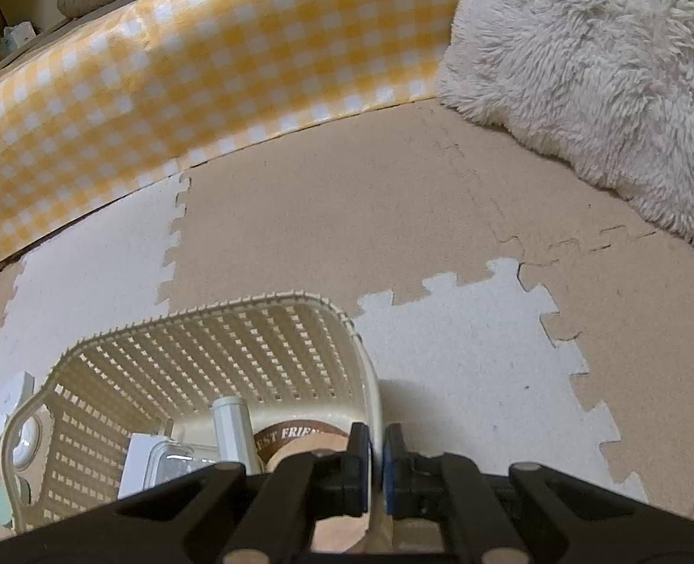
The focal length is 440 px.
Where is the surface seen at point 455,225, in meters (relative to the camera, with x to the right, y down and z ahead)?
(0.084, -0.045, 0.339)

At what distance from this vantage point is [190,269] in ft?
1.27

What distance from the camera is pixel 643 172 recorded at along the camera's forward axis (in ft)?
0.89

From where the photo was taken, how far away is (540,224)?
319mm

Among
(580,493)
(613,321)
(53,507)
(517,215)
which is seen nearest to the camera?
(580,493)

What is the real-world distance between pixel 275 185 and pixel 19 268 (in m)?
0.41

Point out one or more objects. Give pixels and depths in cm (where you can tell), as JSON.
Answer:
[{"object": "basket", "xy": [204, 352], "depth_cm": 22.6}, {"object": "green disc", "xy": [0, 507]}]

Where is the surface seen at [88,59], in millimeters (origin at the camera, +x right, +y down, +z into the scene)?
(-276, -241, 367)

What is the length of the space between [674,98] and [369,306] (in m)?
0.27

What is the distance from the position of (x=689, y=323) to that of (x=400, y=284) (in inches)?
8.26

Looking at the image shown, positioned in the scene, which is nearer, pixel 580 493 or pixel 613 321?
pixel 580 493

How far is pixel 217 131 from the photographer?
1.611ft

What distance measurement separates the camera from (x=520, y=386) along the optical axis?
240 mm

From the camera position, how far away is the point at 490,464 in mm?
216

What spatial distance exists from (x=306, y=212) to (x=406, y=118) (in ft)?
0.56

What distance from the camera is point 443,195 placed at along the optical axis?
0.37 meters

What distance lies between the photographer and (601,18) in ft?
0.78

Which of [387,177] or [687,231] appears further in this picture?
[387,177]
